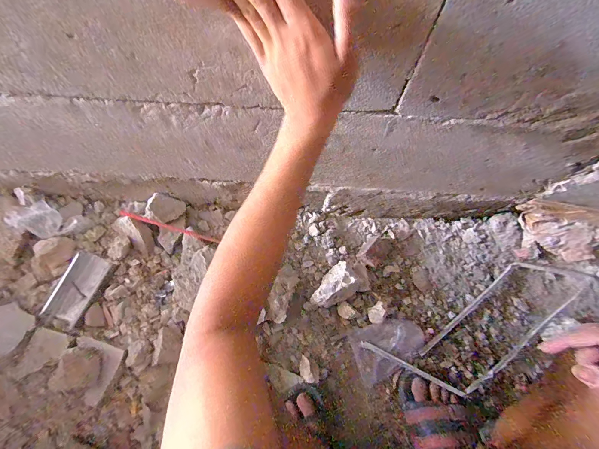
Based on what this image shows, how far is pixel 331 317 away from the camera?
65.2 centimetres

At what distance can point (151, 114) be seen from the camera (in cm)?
40.3

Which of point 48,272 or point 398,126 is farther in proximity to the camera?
point 48,272

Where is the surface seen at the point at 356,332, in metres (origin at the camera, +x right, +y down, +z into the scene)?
(0.126, 0.238, 0.642)

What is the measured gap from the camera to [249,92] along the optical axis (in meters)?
0.367

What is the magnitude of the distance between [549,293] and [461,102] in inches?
22.20

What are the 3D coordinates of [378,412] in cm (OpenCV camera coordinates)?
(15.4, 36.8, 57.2)

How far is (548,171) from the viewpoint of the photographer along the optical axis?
508 mm

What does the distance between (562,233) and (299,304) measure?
58.8 centimetres

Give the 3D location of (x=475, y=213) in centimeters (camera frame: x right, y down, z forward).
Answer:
(42.0, -2.6, 69.8)

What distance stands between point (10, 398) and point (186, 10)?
2.381 feet

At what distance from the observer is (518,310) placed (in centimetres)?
65.9

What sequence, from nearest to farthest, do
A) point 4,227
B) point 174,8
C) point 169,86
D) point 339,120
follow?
1. point 174,8
2. point 169,86
3. point 339,120
4. point 4,227

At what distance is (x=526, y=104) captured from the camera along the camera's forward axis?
364 mm

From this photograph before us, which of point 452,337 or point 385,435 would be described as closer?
point 385,435

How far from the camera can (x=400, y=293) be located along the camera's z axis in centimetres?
67.3

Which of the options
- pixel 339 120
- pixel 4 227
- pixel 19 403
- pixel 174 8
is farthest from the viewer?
pixel 4 227

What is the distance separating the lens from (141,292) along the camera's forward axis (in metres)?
0.627

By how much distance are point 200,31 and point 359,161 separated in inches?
11.81

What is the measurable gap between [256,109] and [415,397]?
1.994ft

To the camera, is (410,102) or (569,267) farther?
(569,267)

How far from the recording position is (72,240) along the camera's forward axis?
0.642m

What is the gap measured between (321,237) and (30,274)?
2.090 ft
